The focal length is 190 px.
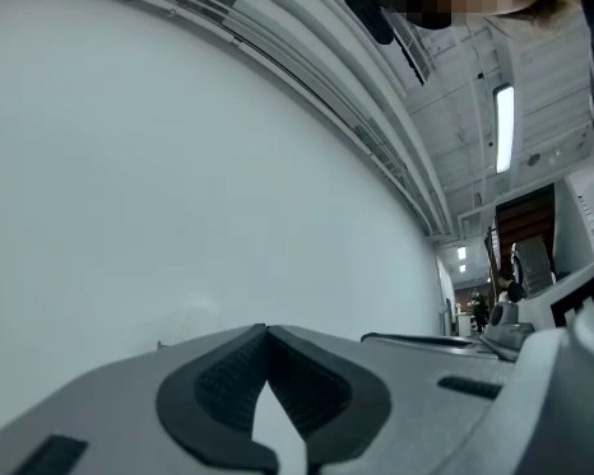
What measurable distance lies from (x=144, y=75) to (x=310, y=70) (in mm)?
1090

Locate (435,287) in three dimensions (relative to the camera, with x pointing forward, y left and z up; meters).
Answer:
(2.778, -2.230, -0.787)

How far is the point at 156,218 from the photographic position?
1.315 ft

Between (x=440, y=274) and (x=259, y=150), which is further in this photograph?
(x=440, y=274)

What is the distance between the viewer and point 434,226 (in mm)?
2955

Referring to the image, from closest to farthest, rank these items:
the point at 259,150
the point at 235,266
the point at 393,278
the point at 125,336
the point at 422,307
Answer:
the point at 125,336 < the point at 235,266 < the point at 259,150 < the point at 393,278 < the point at 422,307

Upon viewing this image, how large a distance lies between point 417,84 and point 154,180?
1.86 metres

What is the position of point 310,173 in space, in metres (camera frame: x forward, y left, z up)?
(0.962, -0.073, 0.326)

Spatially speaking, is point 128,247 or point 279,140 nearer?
point 128,247

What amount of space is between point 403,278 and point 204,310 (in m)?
1.64

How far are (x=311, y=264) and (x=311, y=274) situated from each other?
42mm

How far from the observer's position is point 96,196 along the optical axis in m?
0.30

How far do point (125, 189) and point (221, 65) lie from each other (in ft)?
2.86

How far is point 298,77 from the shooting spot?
114.8 cm

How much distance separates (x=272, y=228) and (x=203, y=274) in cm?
29.3

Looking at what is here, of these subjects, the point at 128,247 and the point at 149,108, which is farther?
the point at 149,108

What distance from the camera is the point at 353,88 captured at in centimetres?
111.7

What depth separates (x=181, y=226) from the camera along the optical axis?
0.45m

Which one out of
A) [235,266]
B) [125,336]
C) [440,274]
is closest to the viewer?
[125,336]

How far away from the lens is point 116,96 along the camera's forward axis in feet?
1.18

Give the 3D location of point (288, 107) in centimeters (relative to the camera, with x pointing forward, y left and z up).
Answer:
(105.3, 3.0, 80.4)

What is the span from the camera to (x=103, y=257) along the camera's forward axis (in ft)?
0.96

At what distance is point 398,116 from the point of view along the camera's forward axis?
1305 millimetres
